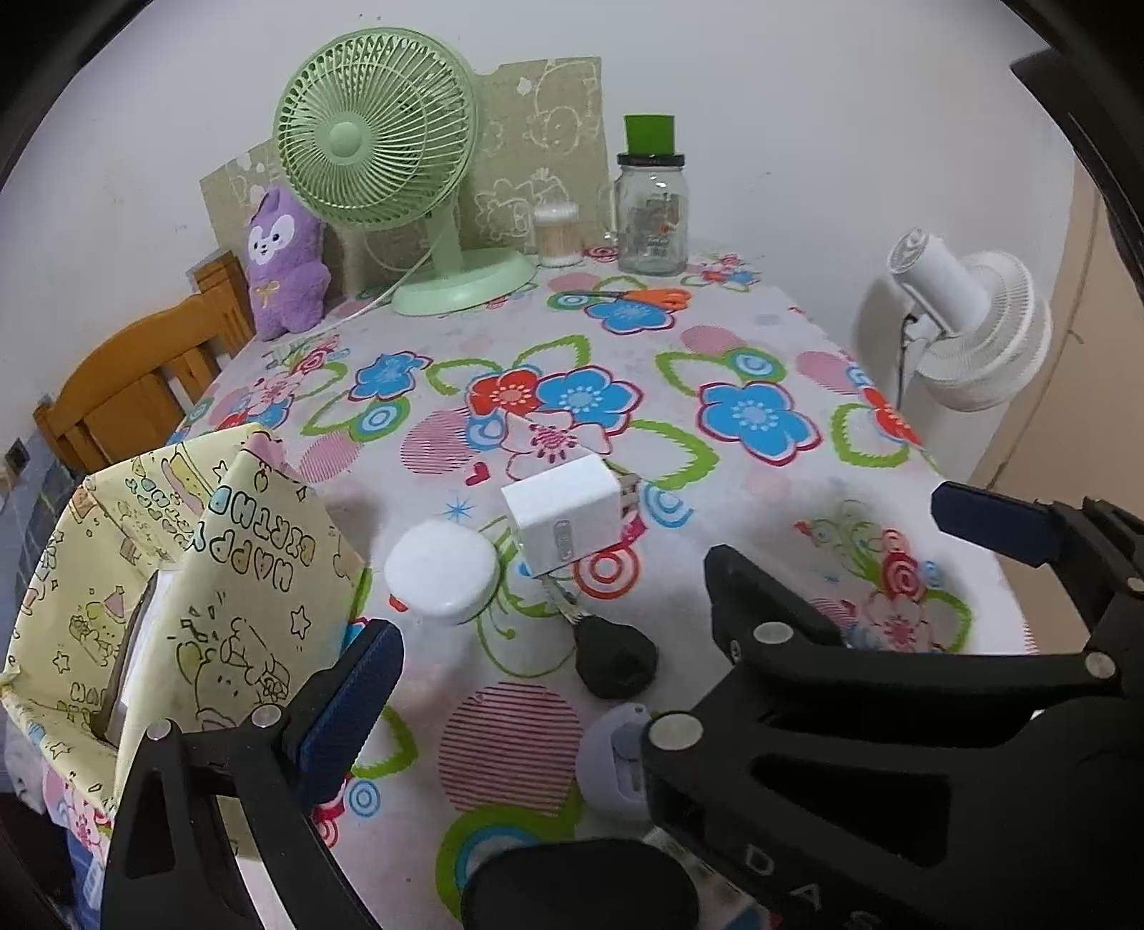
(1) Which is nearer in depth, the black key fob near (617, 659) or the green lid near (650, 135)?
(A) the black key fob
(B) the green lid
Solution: A
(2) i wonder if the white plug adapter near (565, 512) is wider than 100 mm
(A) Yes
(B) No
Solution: B
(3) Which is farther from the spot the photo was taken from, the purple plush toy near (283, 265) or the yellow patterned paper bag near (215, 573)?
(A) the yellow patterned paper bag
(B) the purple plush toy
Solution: B
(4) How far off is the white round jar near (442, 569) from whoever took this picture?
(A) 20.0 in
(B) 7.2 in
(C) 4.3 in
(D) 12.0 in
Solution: B
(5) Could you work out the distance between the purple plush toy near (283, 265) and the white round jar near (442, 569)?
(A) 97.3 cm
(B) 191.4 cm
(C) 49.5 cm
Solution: C
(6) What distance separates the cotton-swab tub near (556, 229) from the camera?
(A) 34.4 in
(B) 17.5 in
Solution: B
